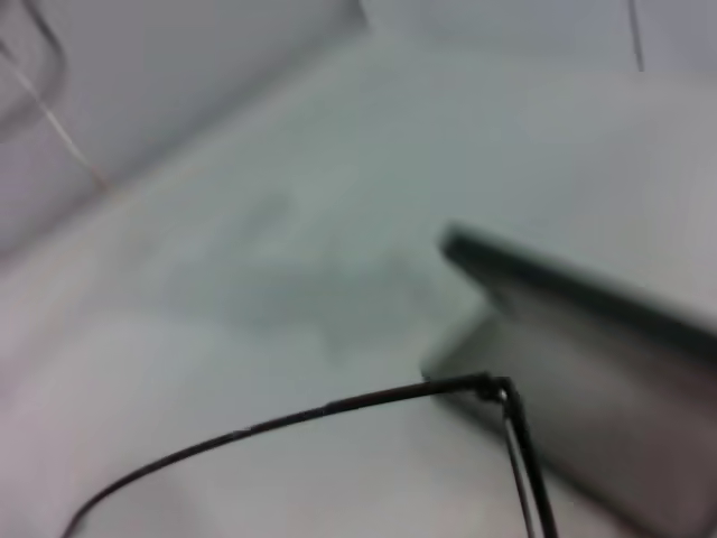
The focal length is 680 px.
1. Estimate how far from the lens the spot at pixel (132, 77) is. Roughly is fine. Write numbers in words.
Seventy-eight centimetres.
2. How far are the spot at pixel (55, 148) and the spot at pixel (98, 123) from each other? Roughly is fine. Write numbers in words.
Five centimetres.
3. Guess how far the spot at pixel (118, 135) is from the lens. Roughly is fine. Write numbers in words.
Seventy-nine centimetres.
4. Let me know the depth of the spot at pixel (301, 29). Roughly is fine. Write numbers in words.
Eighty-nine centimetres.
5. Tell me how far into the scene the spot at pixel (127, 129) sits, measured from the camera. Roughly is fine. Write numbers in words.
Seventy-nine centimetres.
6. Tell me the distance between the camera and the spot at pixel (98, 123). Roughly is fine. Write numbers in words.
Seventy-seven centimetres.
